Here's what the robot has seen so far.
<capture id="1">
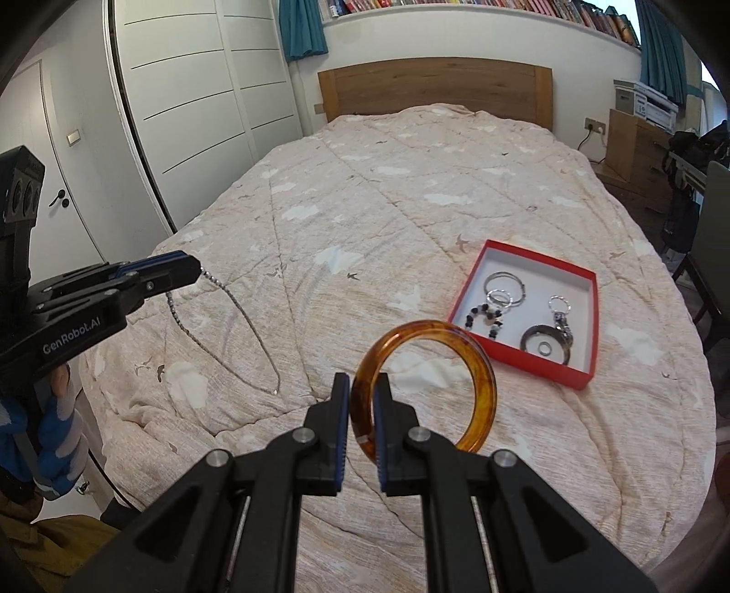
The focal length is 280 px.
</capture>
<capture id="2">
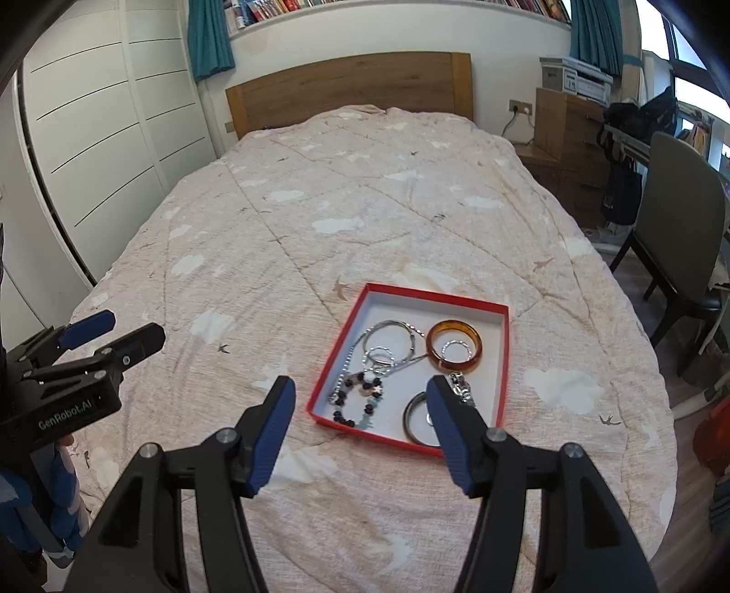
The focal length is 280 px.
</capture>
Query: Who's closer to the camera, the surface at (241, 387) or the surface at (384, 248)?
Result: For the surface at (241, 387) versus the surface at (384, 248), closer to the camera is the surface at (241, 387).
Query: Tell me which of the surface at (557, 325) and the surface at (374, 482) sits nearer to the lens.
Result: Between the surface at (374, 482) and the surface at (557, 325), the nearer to the camera turns out to be the surface at (374, 482).
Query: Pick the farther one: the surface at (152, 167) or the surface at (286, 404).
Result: Between the surface at (286, 404) and the surface at (152, 167), the one that lies farther from the camera is the surface at (152, 167).
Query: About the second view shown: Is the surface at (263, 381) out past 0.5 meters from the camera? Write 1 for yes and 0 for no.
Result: 0
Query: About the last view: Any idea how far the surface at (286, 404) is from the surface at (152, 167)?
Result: The surface at (286, 404) and the surface at (152, 167) sit about 1.762 meters from each other.
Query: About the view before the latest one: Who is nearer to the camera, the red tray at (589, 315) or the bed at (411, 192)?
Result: Out of the red tray at (589, 315) and the bed at (411, 192), closest to the camera is the red tray.
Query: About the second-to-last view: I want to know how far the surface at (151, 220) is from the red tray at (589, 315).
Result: The distance separating the surface at (151, 220) and the red tray at (589, 315) is roughly 1.549 meters.
